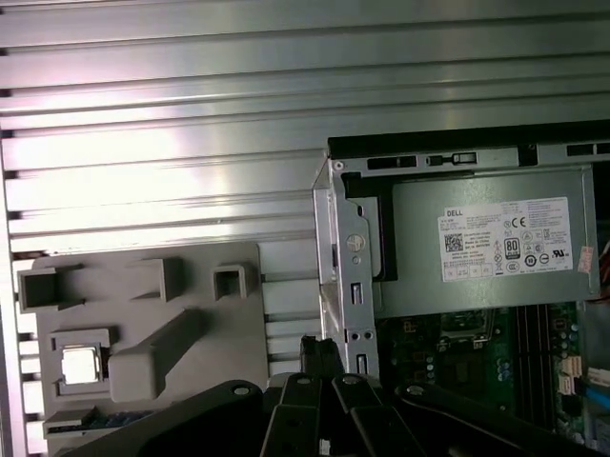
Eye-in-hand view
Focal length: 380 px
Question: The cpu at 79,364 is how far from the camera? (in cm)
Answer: roughly 35 centimeters

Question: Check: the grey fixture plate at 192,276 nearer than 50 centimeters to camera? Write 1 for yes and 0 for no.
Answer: 1

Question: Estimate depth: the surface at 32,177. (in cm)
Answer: roughly 37 centimeters

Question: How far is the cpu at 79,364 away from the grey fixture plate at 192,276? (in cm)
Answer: roughly 13 centimeters

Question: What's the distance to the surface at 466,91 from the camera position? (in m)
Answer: roughly 0.37 meters

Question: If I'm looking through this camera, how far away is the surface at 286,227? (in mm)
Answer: roughly 371 millimeters

